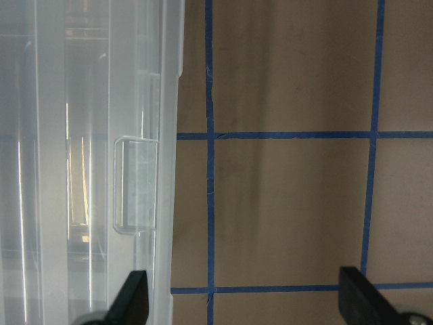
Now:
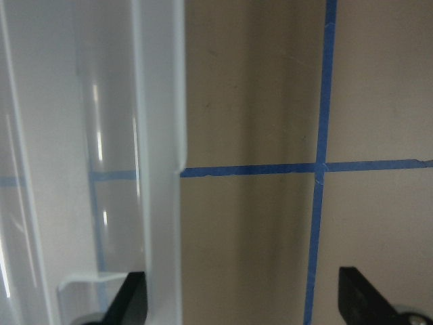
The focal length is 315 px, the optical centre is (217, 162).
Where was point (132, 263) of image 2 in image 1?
[235, 203]
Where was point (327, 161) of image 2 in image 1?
[378, 130]
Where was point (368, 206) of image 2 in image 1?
[408, 166]
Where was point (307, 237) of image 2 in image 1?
[364, 189]
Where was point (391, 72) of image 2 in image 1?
[421, 69]
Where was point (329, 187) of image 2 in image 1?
[380, 150]
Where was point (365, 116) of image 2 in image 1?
[404, 98]
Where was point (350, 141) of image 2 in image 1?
[394, 116]
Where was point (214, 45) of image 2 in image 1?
[303, 49]
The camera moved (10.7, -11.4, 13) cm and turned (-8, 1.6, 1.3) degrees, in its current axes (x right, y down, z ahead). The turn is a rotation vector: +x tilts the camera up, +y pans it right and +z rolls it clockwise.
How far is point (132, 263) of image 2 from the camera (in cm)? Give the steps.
Match in image 1: (235, 203)
Lens distortion: small
With the camera's turn undone = (235, 203) rotated by (8, -1.6, -1.3) degrees = (226, 158)
Disparity in y = 158 - 263 = -105 px
Pixels from centre = 158 - 162 = -4 px
Depth = (focal length · move down - pixels from centre · move ahead) / disparity = (315 · (-11.4) - (-4) · 13) / (-105) = (-3591 - (-52)) / (-105) = -3539 / (-105) = 33.7 cm
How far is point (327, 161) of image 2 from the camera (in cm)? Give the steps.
Match in image 1: (378, 130)
Lens distortion: small
With the camera's turn undone = (378, 130) rotated by (8, -1.6, -1.3) degrees = (370, 82)
Disparity in y = 82 - 161 = -79 px
Pixels from centre = 82 - 162 = -80 px
Depth = (focal length · move down - pixels from centre · move ahead) / disparity = (315 · (-11.4) - (-80) · 13) / (-79) = (-3591 - (-1040)) / (-79) = -2551 / (-79) = 32.3 cm
